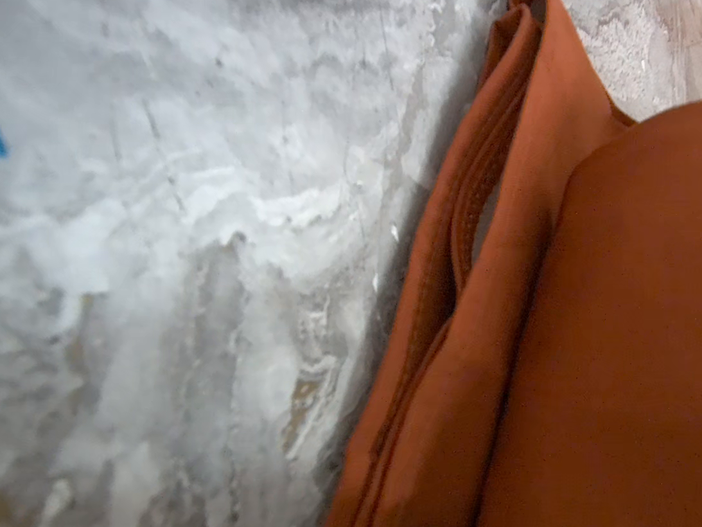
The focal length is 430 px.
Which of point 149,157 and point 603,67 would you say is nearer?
point 149,157

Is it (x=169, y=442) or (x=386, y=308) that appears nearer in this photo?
(x=169, y=442)

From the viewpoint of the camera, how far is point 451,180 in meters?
0.107

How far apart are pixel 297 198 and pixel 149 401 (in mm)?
41

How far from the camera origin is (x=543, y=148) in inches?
4.63

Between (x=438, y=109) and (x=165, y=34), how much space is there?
64 millimetres

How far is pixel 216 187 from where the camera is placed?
79 millimetres

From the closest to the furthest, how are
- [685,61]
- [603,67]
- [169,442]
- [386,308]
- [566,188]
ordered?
[169,442] < [386,308] < [566,188] < [603,67] < [685,61]

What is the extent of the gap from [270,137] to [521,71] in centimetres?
7.8

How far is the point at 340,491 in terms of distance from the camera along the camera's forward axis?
8.2 centimetres

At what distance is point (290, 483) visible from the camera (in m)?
0.079

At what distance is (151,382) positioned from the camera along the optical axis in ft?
0.229

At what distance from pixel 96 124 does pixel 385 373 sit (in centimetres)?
6.2

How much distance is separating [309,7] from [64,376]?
0.075 m

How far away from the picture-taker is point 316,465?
0.083 metres

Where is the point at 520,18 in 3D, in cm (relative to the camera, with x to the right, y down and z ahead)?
(5.0, -6.6, 12.6)

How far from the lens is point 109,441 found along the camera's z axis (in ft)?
0.216

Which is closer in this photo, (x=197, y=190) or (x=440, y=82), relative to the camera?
(x=197, y=190)

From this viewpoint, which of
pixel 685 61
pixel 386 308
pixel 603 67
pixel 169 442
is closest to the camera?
pixel 169 442

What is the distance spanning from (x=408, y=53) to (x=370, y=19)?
0.012 m

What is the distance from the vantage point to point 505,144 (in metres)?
0.115

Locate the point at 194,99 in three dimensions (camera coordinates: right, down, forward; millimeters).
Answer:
(-24, -24, 79)

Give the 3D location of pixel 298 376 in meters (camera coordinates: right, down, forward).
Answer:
(-0.009, 0.021, 0.084)
